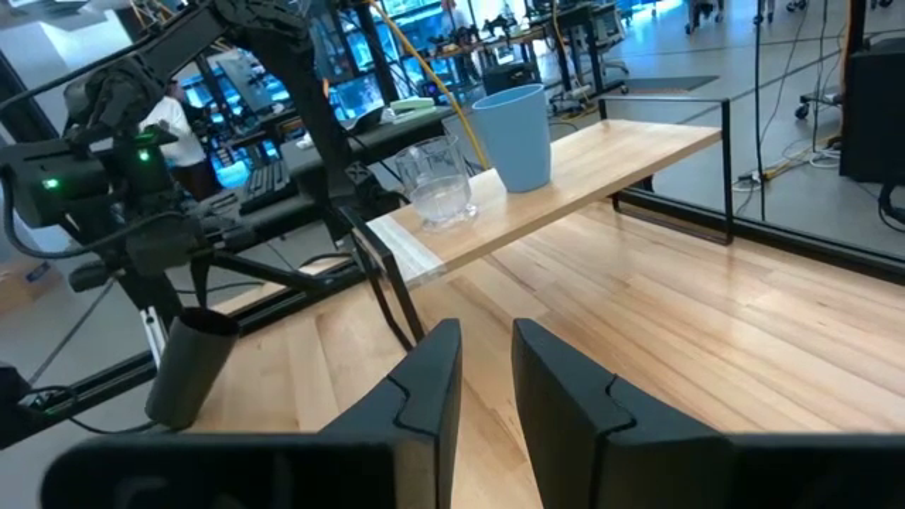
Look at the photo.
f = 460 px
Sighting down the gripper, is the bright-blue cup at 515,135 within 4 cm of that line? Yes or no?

no

